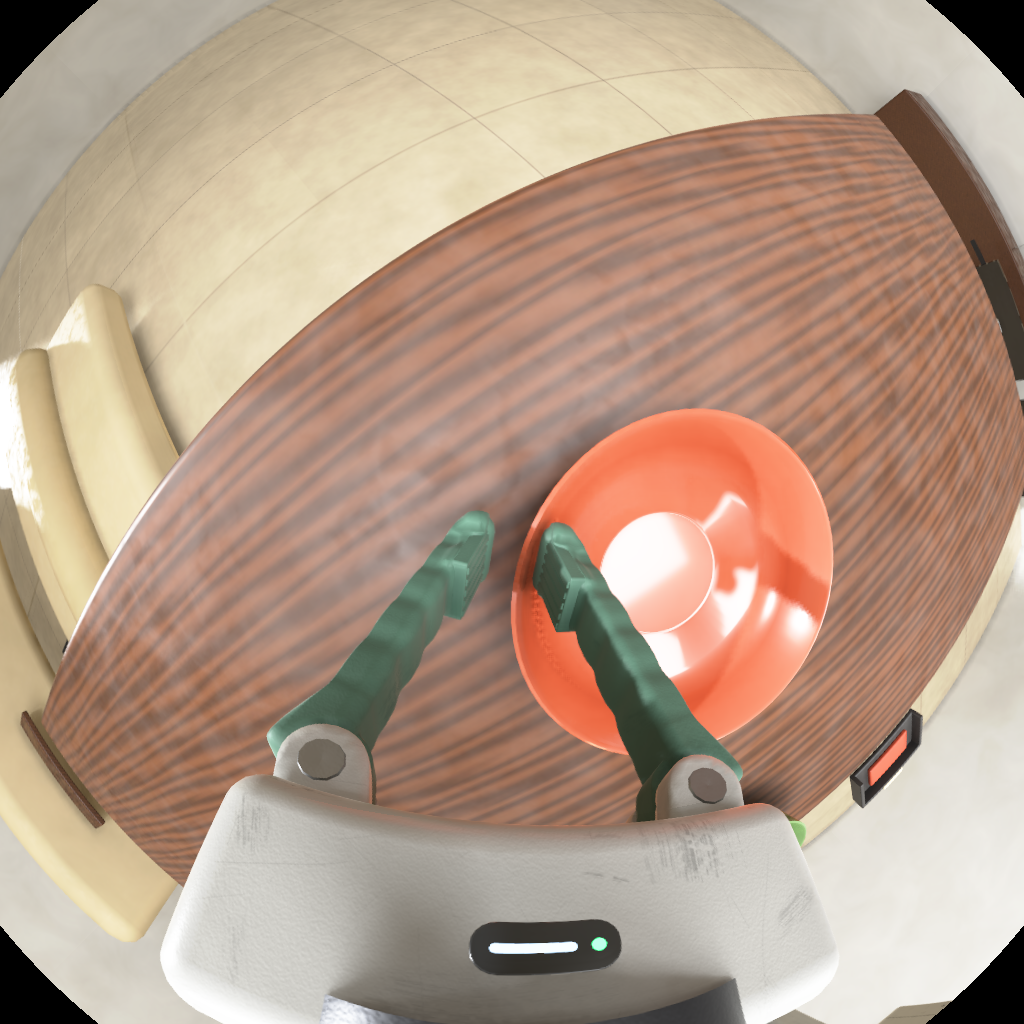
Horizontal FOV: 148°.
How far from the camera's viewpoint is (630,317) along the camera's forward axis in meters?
0.221

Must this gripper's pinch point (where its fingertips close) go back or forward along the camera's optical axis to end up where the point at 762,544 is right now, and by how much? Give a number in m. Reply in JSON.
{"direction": "forward", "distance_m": 0.038}

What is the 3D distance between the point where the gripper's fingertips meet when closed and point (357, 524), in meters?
0.108

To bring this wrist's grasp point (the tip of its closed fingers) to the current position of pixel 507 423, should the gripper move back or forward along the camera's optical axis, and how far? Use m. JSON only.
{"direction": "forward", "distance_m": 0.049}

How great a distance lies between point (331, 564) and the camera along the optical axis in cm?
22.9

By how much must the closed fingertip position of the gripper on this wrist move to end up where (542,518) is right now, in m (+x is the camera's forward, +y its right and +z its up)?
(-0.010, 0.012, 0.014)

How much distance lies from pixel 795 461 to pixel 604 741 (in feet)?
0.576

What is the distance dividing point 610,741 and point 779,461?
17.2 cm

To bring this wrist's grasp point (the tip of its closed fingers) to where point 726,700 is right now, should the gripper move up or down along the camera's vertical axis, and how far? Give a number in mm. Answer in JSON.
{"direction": "down", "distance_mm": 97}

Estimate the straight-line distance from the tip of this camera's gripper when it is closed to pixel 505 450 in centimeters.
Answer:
7.3

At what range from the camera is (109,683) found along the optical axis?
9.11 inches

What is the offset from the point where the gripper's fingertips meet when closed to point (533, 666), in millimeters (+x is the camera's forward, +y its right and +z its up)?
(3, 9, -56)

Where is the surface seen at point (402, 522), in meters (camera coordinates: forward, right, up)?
(0.228, -0.065, -0.006)

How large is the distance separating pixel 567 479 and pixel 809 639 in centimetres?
17.5

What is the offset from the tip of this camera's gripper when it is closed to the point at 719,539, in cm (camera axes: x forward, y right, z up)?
(4.9, 12.9, 0.0)

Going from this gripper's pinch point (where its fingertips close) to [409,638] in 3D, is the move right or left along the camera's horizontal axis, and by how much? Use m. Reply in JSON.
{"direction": "left", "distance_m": 0.028}

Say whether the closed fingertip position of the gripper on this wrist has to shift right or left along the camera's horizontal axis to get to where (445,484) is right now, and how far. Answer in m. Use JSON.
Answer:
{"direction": "left", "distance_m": 0.039}

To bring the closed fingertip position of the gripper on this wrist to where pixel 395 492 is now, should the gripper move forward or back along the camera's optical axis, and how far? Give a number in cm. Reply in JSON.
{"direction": "forward", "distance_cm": 5.0}

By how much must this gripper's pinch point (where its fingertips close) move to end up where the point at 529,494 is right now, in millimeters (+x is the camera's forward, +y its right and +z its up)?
(54, 9, 27)

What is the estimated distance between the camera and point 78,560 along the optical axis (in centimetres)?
60.8
